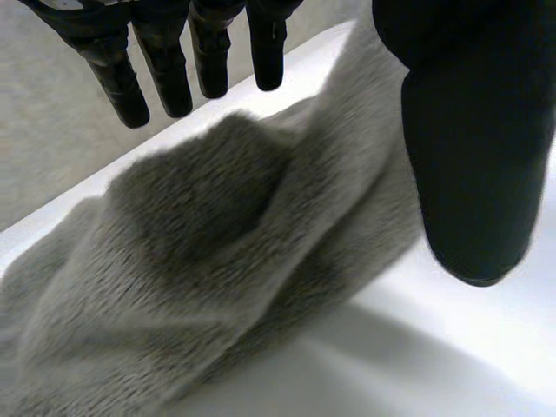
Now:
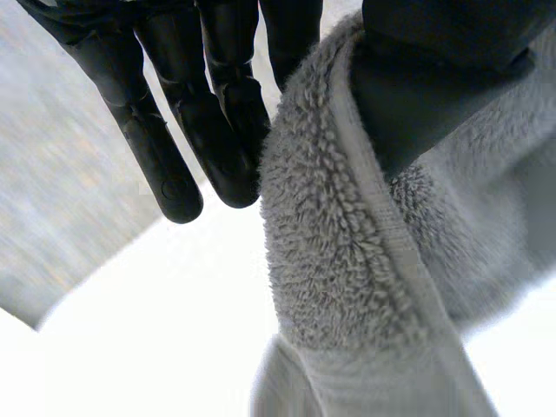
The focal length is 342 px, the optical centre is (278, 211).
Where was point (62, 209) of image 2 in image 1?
out of view
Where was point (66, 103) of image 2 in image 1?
out of view
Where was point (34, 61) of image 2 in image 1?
out of view
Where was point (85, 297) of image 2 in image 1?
out of view
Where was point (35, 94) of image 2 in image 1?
out of view
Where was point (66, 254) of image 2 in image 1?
out of view
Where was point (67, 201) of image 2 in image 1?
out of view
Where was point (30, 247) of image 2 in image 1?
out of view
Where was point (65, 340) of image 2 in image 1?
out of view
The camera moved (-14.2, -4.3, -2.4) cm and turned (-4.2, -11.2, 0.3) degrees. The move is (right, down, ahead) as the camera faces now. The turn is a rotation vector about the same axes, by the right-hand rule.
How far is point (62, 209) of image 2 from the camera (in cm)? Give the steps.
Same point in image 1: out of view, so can't triangulate
Depth by eye ≈ 60.7 cm
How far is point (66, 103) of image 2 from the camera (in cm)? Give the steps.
Same point in image 1: out of view, so can't triangulate
Depth by eye ≈ 56.7 cm
